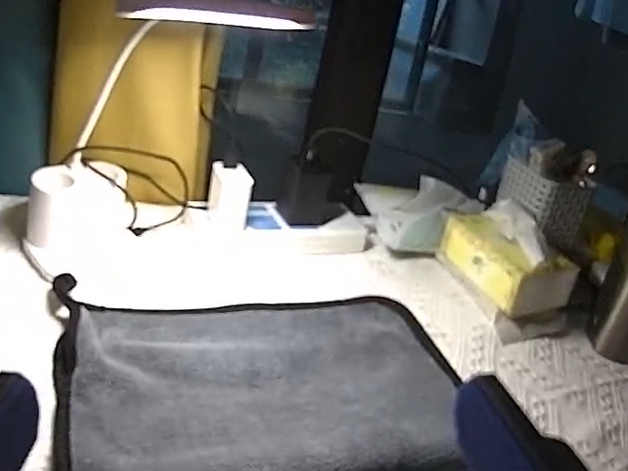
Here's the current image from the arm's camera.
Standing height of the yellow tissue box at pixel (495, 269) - 8 centimetres.
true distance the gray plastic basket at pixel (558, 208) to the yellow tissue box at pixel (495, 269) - 19 centimetres.
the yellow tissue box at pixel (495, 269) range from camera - 50 centimetres.
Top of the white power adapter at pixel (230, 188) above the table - 8 centimetres.
